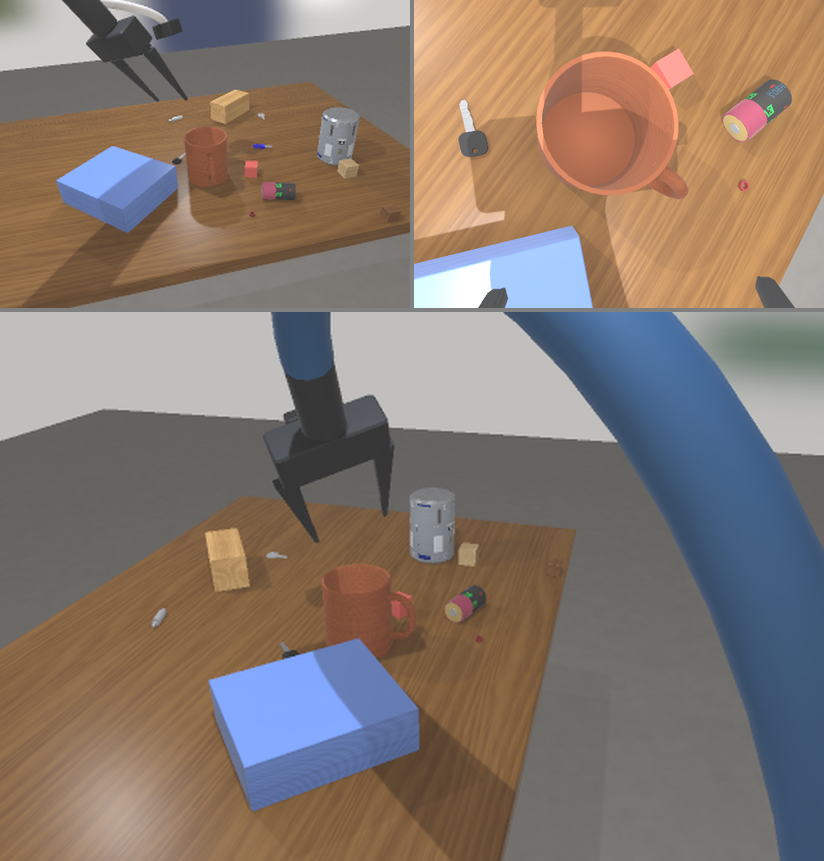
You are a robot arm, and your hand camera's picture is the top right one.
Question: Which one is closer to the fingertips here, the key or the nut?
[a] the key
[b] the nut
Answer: [a] the key

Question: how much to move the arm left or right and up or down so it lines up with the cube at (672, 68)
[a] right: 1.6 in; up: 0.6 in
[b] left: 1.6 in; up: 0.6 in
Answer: [a] right: 1.6 in; up: 0.6 in

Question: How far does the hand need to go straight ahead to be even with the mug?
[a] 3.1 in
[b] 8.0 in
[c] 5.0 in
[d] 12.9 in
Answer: [b] 8.0 in

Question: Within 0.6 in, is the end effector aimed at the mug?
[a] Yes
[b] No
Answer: [b] No

